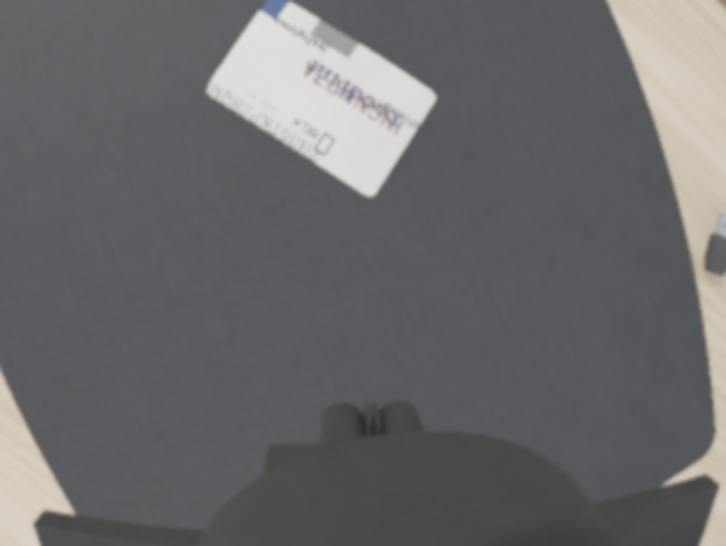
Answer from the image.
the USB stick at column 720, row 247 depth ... 231 millimetres
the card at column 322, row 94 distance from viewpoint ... 210 millimetres
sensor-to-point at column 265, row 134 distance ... 211 millimetres
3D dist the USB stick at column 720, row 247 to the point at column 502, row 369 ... 136 millimetres
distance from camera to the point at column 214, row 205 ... 213 millimetres
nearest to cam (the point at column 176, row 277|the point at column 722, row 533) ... the point at column 176, row 277
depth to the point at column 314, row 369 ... 228 millimetres
